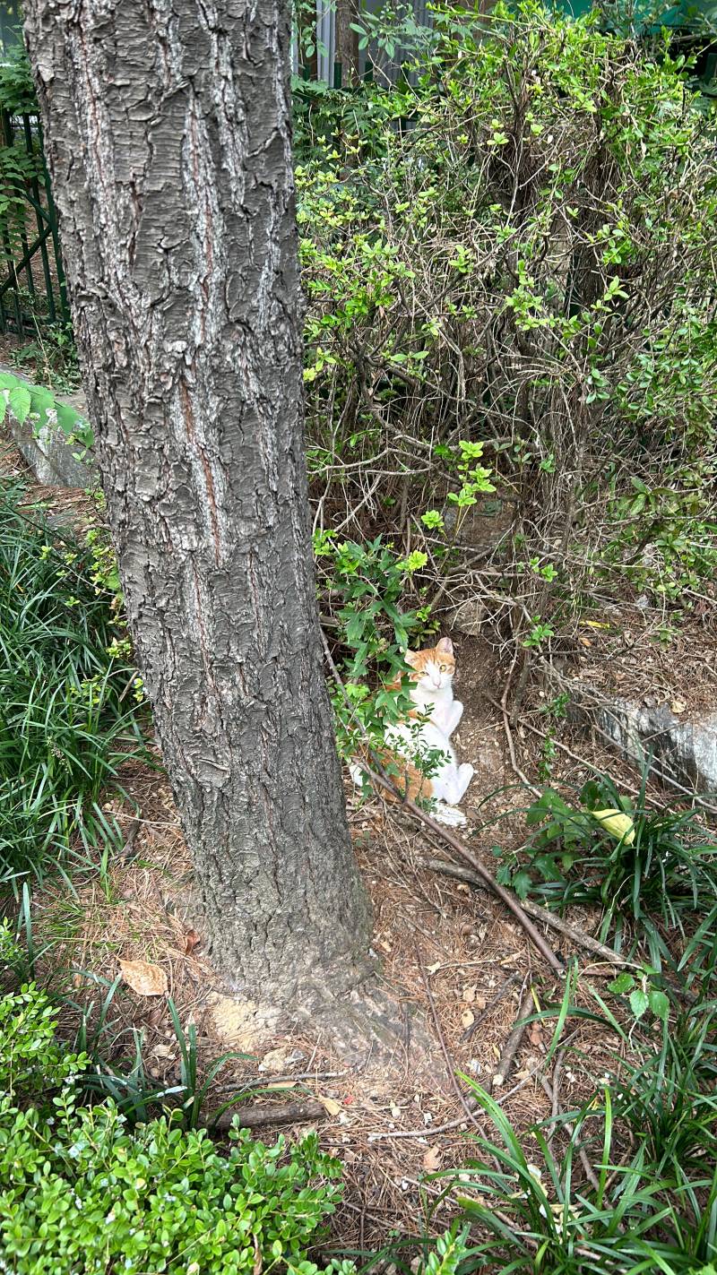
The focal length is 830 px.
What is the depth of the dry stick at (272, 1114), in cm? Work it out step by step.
Opposite edges: (202, 1122), (327, 1112)
True span ≈ 30.9 cm
Span in pixels = √((327 - 202)² + (1122 - 1112)²) = 125 px
Depth = focal length · true span / span in pixels = 830 · 30.9 / 125 = 205.2 cm
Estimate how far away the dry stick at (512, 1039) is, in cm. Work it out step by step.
Opposite edges: (532, 991), (495, 1088)
True span ≈ 28.5 cm
Span in pixels = √((532 - 495)² + (1088 - 991)²) = 104 px
Depth = focal length · true span / span in pixels = 830 · 28.5 / 104 = 227.5 cm
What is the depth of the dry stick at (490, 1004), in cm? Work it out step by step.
Opposite edges: (517, 973), (460, 1042)
True span ≈ 25.9 cm
Span in pixels = √((517 - 460)² + (1042 - 973)²) = 89 px
Depth = focal length · true span / span in pixels = 830 · 25.9 / 89 = 241.5 cm
